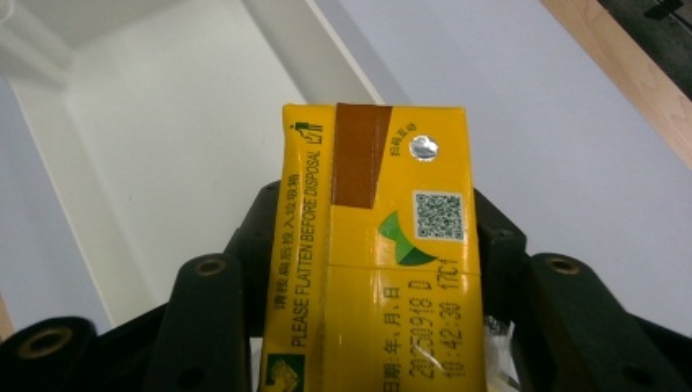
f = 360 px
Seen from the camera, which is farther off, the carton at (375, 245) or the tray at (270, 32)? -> the tray
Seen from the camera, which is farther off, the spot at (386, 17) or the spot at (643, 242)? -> the spot at (386, 17)
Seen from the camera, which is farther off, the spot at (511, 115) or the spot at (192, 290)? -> the spot at (511, 115)
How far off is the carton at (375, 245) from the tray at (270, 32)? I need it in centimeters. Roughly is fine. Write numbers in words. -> twenty-eight centimetres
